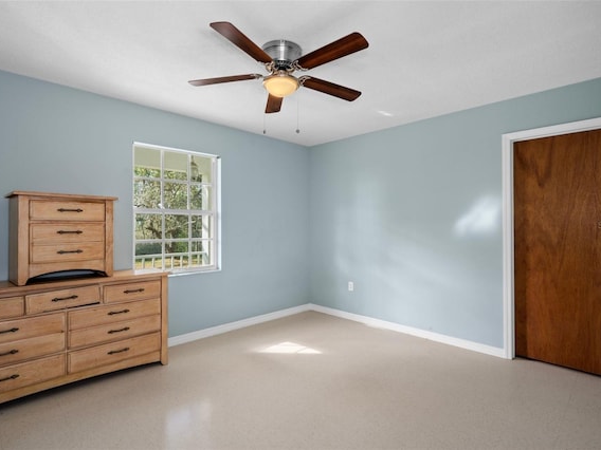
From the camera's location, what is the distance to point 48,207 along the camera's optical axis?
8.56ft

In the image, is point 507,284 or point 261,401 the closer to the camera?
point 261,401

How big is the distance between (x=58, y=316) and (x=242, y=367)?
61.4 inches

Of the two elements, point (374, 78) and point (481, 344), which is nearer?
point (374, 78)

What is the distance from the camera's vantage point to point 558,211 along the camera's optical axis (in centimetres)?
315

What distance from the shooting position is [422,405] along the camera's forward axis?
8.18 feet

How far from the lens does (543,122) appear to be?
10.4 feet

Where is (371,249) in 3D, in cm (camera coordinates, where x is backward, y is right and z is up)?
(-456, 96, -34)

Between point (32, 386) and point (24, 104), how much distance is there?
2.26 meters

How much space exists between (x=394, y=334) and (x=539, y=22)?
3280mm

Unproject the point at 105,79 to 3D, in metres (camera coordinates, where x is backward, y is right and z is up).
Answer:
(-2.88, -1.67, 1.25)

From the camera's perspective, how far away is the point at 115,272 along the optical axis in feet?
10.5

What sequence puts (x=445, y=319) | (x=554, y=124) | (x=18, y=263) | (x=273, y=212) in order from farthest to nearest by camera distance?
(x=273, y=212), (x=445, y=319), (x=554, y=124), (x=18, y=263)

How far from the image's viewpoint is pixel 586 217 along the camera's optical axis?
300cm

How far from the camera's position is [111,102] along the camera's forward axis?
3.31 metres

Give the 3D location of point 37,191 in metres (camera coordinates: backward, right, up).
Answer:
(-2.78, -2.18, 0.28)

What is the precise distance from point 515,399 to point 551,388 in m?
0.44

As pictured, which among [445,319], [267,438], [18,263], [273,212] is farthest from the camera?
[273,212]

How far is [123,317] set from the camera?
2901 millimetres

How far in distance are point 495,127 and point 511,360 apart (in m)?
2.33

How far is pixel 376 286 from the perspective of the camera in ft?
14.8

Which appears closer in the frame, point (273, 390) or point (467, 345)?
point (273, 390)

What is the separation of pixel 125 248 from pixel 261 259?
1774mm
